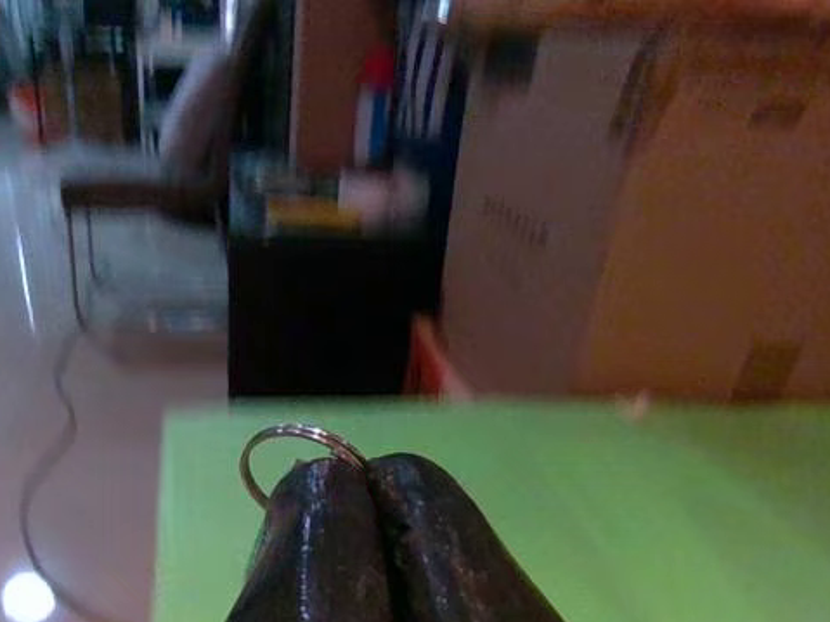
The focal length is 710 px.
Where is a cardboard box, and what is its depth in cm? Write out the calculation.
Position in the image: (659, 229)
Edges: (652, 390), (661, 42)
Size in the image = sqrt((661 - 652)**2 + (390 - 42)**2) = 348 px
Physical size ~ 23.9 cm
Depth = focal length * physical size / size in the image = 710 * 23.9 / 348 = 48.8 cm
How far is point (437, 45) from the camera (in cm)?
96.8
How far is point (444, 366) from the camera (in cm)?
78.4
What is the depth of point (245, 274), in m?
0.854
